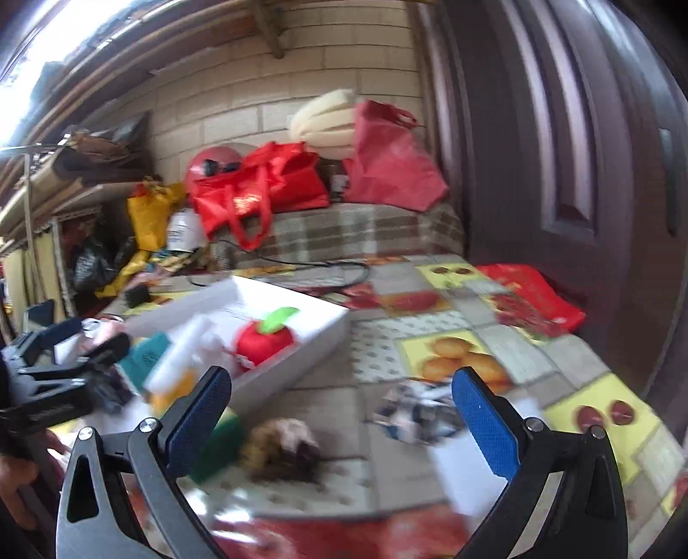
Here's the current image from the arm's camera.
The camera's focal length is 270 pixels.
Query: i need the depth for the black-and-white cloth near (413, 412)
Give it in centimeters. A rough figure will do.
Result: I'd estimate 17cm.
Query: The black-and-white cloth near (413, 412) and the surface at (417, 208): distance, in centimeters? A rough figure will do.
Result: ~57cm
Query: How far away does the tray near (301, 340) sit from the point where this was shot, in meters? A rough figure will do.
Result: The camera is 0.25m from the tray near (301, 340).
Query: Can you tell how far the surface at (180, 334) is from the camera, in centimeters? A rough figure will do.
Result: The surface at (180, 334) sits about 34cm away.
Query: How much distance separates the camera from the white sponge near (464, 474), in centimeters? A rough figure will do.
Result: 11cm from the camera.
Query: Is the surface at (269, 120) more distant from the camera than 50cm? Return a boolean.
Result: true
